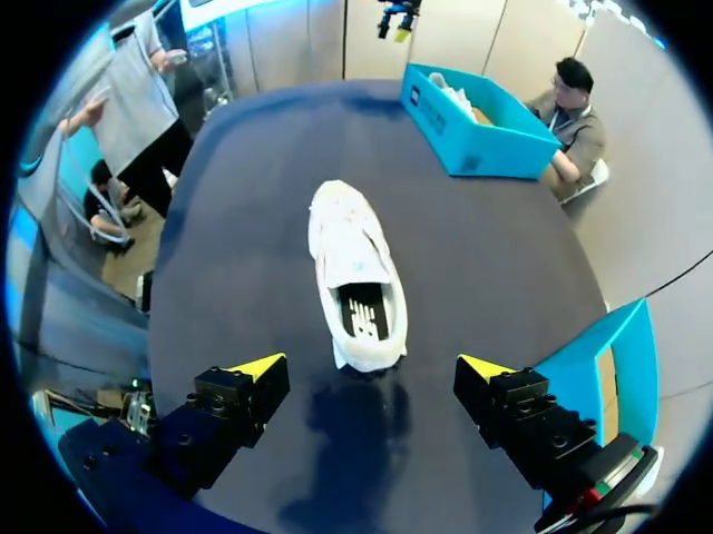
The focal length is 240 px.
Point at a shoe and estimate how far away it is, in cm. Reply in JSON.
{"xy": [357, 268], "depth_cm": 24.1}
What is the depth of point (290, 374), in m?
0.284
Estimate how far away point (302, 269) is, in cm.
34.6
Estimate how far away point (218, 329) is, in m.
0.296
